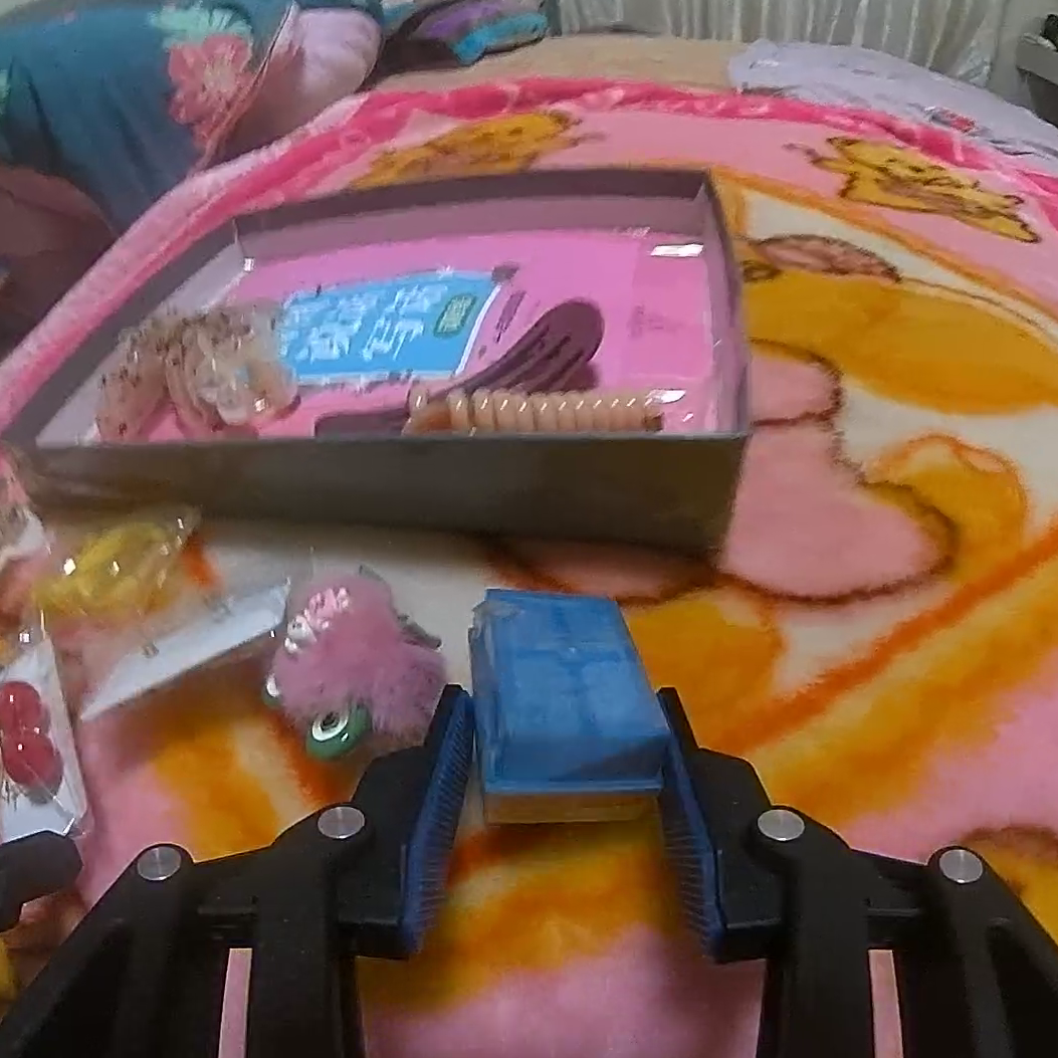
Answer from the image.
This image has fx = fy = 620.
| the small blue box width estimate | 3.3 cm |
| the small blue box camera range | 10.0 cm |
